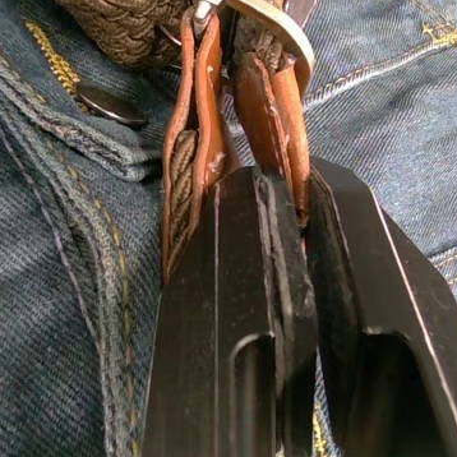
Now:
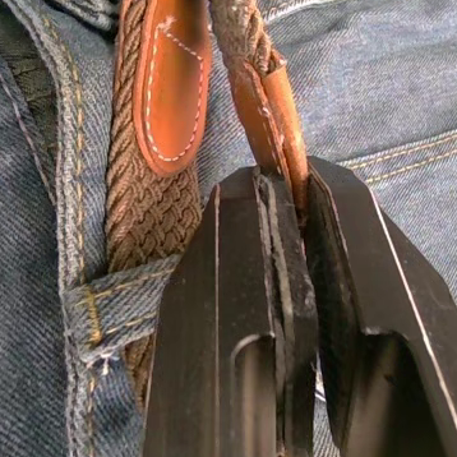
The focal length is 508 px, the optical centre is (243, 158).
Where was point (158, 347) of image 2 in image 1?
on the gripper
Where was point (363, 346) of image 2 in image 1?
on the gripper
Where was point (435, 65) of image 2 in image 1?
out of view
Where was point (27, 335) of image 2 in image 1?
out of view
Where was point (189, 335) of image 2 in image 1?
on the gripper
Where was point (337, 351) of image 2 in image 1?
on the gripper
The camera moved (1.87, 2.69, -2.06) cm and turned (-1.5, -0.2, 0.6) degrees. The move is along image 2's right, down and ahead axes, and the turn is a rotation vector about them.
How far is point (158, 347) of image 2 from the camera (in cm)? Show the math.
Same point in image 1: it moves with the camera, so can't triangulate
Depth ~ 5.9 cm
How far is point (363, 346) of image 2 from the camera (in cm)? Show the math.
Same point in image 1: it moves with the camera, so can't triangulate
Depth ~ 5.8 cm
